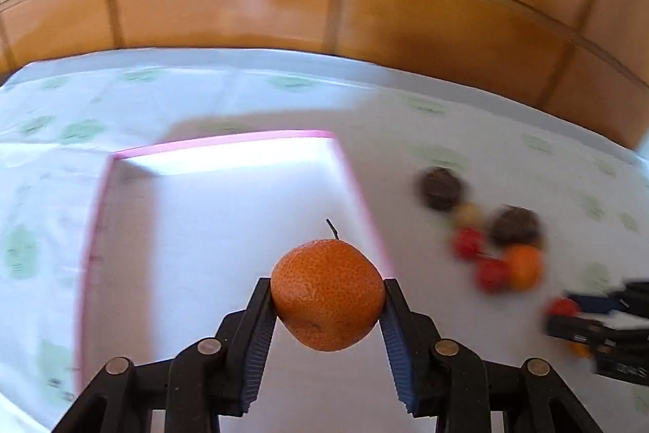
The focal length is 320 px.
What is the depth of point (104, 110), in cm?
29.3
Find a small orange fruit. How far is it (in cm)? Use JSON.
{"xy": [327, 289], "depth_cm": 9.4}
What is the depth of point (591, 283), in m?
0.235
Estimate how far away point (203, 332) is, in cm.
16.9
